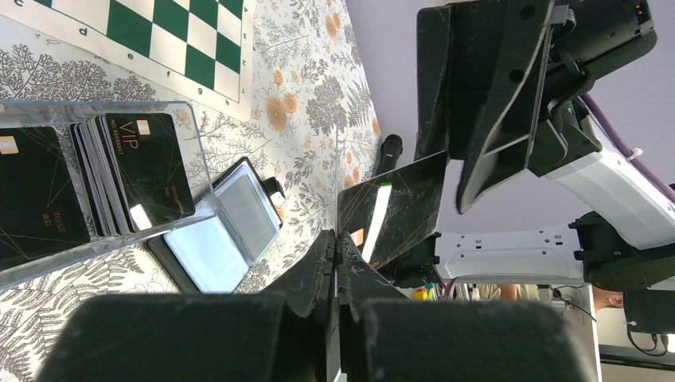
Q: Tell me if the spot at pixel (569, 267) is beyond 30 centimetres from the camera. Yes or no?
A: yes
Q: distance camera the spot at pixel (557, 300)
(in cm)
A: Estimated at 103.2 centimetres.
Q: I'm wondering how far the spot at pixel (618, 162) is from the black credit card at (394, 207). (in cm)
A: Roughly 28.2 centimetres in a straight line.
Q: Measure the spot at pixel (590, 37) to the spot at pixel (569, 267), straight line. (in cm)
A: My estimate is 32.2 centimetres.
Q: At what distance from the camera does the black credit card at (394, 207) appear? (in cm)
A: I'd estimate 17.3 centimetres.
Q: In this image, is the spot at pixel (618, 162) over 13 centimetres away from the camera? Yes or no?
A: yes
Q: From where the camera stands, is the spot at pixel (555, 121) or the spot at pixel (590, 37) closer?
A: the spot at pixel (590, 37)
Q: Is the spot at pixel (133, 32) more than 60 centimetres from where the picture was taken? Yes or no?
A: no
